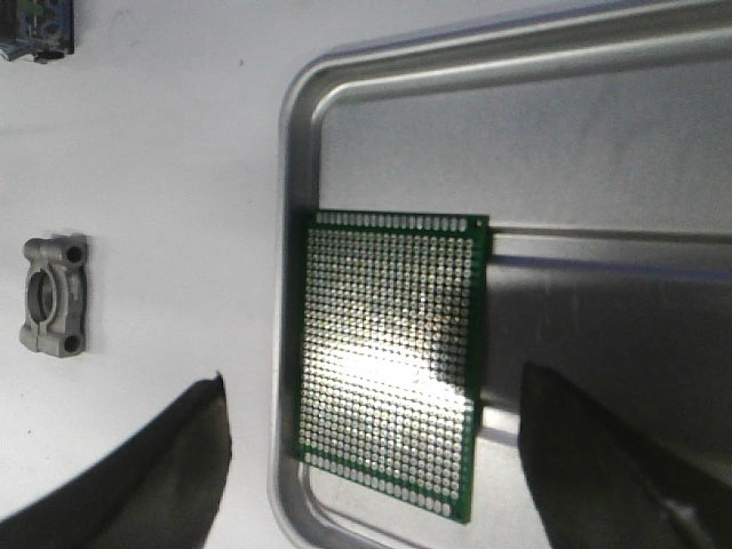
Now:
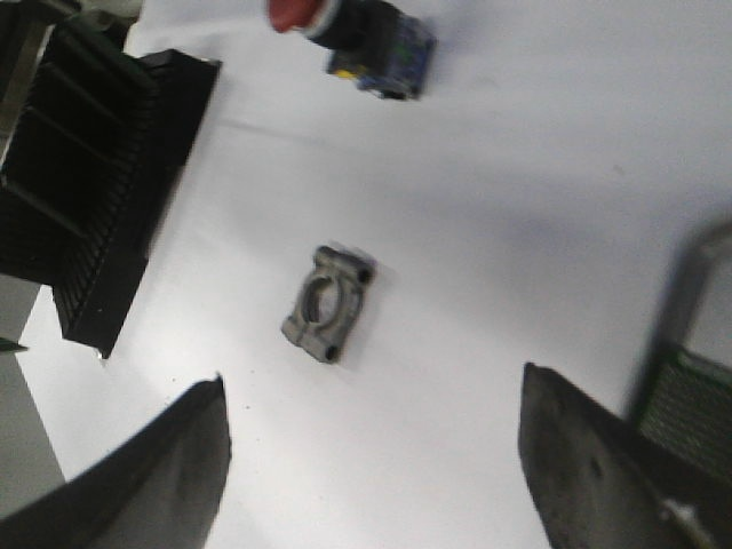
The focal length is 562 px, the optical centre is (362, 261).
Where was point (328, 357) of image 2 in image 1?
[69, 349]
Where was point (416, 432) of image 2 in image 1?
[166, 387]
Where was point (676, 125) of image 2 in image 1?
[273, 5]
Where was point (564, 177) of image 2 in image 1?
[208, 89]
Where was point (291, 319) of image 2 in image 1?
[26, 327]
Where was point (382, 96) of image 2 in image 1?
[37, 60]
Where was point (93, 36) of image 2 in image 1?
out of view
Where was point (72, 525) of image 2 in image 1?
on the gripper
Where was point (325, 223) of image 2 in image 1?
[35, 214]
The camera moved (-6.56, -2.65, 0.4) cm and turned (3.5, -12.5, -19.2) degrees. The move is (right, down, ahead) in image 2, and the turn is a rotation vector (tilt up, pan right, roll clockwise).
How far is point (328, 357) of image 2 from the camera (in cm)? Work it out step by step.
In image 1: (69, 349)
Lens distortion: small
With the camera's turn undone = (69, 349) rotated by (-3.5, 12.5, 19.2) degrees = (191, 301)
Disparity in x = 191 − 328 = -137 px
Pixels from centre = 191 − 362 = -171 px
Depth = (focal length × move right − pixels from centre × move ahead) / disparity = (562 × (-6.56) − (-171) × 0.4) / (-137) = (-3686.72 − (-68.4)) / (-137) = -3618.32 / (-137) = 26.4 cm
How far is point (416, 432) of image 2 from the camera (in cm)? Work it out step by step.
In image 1: (166, 387)
Lens distortion: small
With the camera's turn undone = (166, 387) rotated by (-3.5, 12.5, 19.2) degrees = (258, 366)
Disparity in x = 258 − 416 = -158 px
Pixels from centre = 258 − 362 = -104 px
Depth = (focal length × move right − pixels from centre × move ahead) / disparity = (562 × (-6.56) − (-104) × 0.4) / (-158) = (-3686.72 − (-41.6)) / (-158) = -3645.12 / (-158) = 23.1 cm
